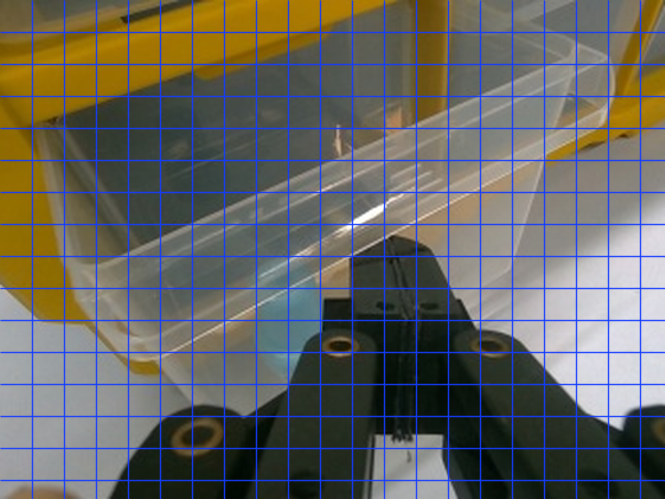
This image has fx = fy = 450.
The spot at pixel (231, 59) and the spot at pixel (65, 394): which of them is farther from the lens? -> The spot at pixel (65, 394).
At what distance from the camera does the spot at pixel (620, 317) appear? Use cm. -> 17.2 centimetres.
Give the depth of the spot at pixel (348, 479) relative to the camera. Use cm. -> 4.7 centimetres.
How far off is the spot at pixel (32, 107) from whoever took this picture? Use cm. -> 9.5 centimetres.
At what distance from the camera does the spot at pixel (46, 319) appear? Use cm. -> 12.3 centimetres.
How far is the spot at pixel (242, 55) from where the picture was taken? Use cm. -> 11.4 centimetres.
